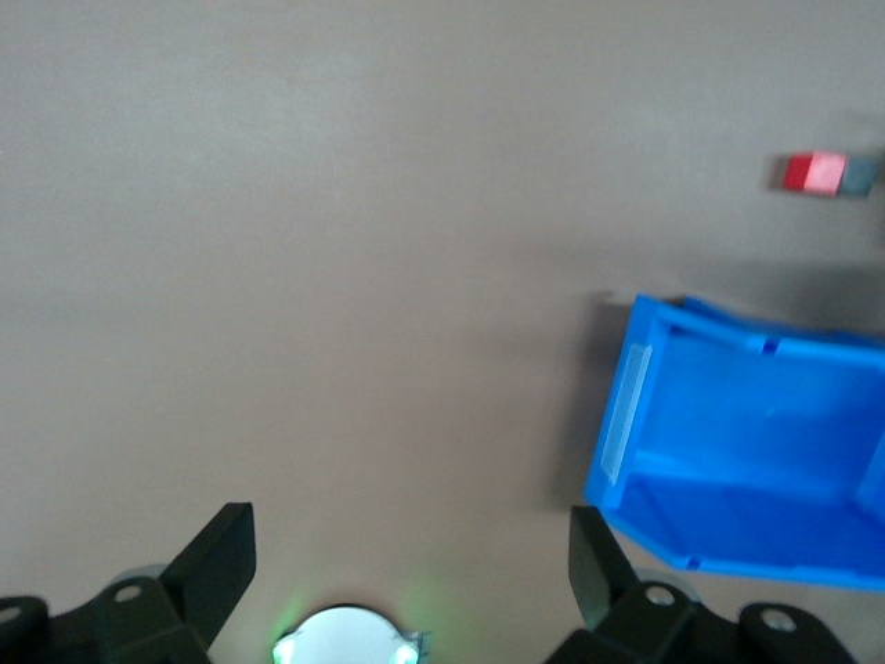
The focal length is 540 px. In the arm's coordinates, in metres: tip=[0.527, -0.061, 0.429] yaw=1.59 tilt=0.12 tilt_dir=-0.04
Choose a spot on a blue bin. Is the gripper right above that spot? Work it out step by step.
Blue bin: at (621, 429)
Spot straight below the gripper: (439, 316)
Gap right in the image ≈ 0.185 m
Gap up in the image ≈ -0.114 m
Image right, in the arm's axes = (cos(yaw), sin(yaw)) = (cos(1.59), sin(1.59)) = (-0.019, 1.000)
Image up, in the arm's axes = (-sin(yaw), cos(yaw)) = (-1.000, -0.019)
Move = gap right × image right + gap up × image up = 0.185 × (-0.019, 1.000) + (-0.114) × (-1.000, -0.019) = (0.110, 0.187) m
Target = tip + move = (0.527, -0.061) + (0.110, 0.187) = (0.637, 0.126) m
Length of the move = √(0.110² + 0.187²) = 0.217 m
Lined up (within 0.02 m)? 0.217 ≥ 0.02, so no
